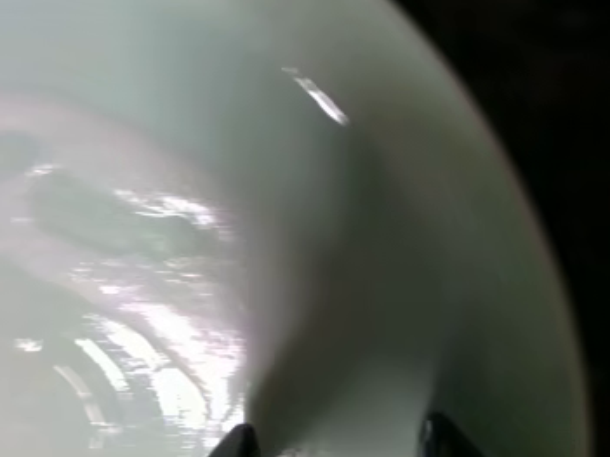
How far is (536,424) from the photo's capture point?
0.09 m

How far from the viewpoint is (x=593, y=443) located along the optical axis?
0.09 meters

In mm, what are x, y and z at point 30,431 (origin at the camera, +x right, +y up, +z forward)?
(-50, -37, 103)

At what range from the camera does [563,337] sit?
3.51 inches

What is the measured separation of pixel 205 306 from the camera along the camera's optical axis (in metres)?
0.10

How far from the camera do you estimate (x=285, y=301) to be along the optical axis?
0.307 feet

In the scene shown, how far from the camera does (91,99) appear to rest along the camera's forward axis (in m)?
0.09

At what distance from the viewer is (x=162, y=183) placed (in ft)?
0.30

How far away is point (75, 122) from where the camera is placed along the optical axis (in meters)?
0.09

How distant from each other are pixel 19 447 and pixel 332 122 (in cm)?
8.2

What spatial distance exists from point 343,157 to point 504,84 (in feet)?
0.09

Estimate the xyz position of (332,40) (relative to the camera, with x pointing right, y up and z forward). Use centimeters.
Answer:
(0.4, 2.7, 8.4)

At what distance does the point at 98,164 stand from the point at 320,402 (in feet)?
0.18

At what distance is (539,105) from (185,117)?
0.05 m

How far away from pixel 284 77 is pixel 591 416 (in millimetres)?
74

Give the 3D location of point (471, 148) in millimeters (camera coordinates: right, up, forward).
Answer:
(26, 12, 86)

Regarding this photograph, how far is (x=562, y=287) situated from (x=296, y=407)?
0.05 metres

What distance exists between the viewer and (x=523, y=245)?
0.09m
